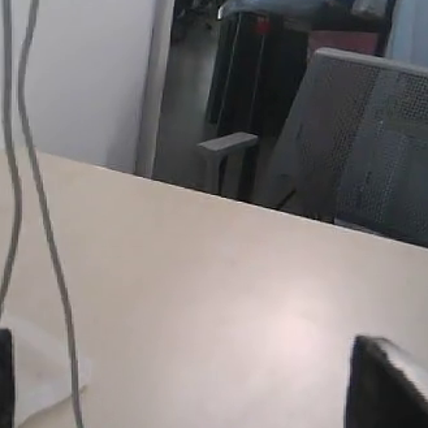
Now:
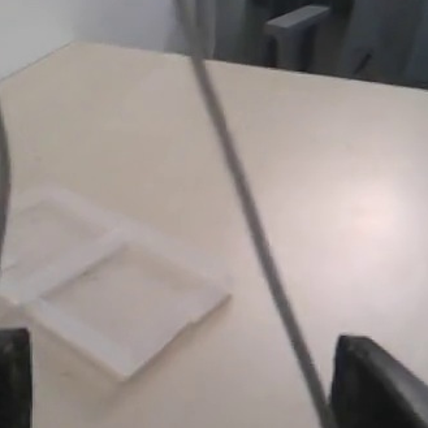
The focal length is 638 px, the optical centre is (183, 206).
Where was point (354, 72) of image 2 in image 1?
[285, 196]
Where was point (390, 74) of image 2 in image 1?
[313, 200]
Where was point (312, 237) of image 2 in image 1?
[175, 341]
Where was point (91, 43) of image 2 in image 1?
[28, 152]
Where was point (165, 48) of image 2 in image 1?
[105, 160]
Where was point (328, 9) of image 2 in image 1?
[255, 138]
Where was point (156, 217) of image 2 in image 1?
[42, 314]
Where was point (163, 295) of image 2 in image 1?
[27, 383]
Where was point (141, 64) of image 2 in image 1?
[68, 175]
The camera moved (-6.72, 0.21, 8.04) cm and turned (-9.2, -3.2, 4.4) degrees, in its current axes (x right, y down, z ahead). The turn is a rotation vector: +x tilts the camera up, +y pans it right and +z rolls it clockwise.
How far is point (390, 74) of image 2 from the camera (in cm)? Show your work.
Same point in image 1: (313, 200)
Lens distortion: small
Corrected for the turn = (313, 200) rotated by (9.2, 3.2, -4.4) degrees = (348, 84)
Parallax in x = 348 − 390 = -42 px
Pixels from centre = 348 − 183 = 165 px
Depth = (focal length × move right − pixels from centre × move ahead) / parallax = (638 × (-6.72) − 165 × 8.04) / (-42) = (-4287.36 − 1326.6) / (-42) = -5613.96 / (-42) = 133.7 cm
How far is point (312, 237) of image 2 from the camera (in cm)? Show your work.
Same point in image 1: (175, 341)
Lens distortion: small
Corrected for the turn = (175, 341) rotated by (9.2, 3.2, -4.4) degrees = (217, 236)
Parallax in x = 217 − 312 = -95 px
Pixels from centre = 217 − 183 = 34 px
Depth = (focal length × move right − pixels from centre × move ahead) / parallax = (638 × (-6.72) − 34 × 8.04) / (-95) = (-4287.36 − 273.36) / (-95) = -4560.72 / (-95) = 48.0 cm
